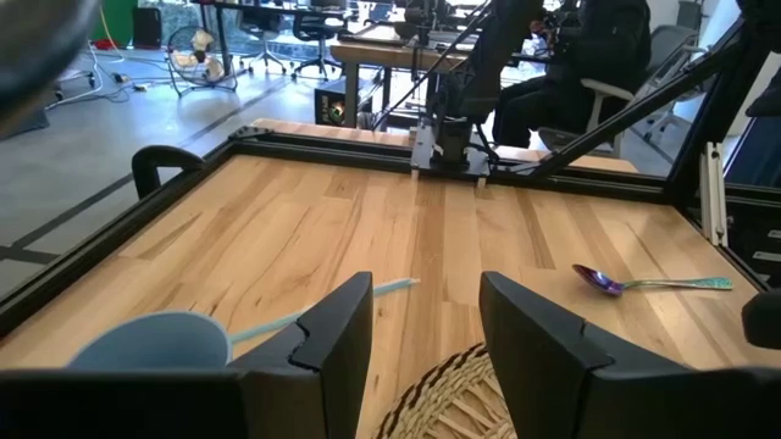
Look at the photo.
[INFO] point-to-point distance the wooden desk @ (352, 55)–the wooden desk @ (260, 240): 61.6 inches
